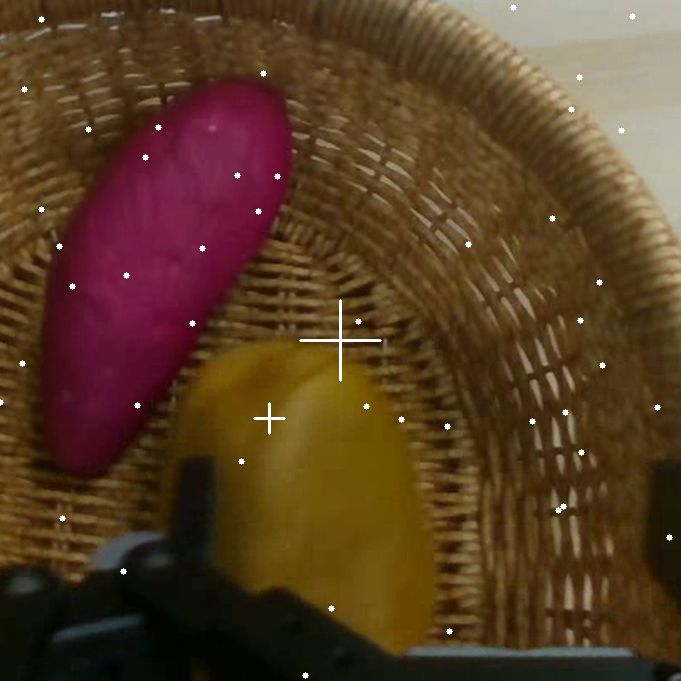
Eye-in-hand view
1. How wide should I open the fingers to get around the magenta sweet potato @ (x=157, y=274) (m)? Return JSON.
{"value_m": 0.04}
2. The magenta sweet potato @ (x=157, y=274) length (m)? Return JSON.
{"value_m": 0.10}
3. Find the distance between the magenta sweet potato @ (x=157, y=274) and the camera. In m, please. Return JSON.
{"value_m": 0.25}
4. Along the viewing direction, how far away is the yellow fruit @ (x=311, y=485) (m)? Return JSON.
{"value_m": 0.22}
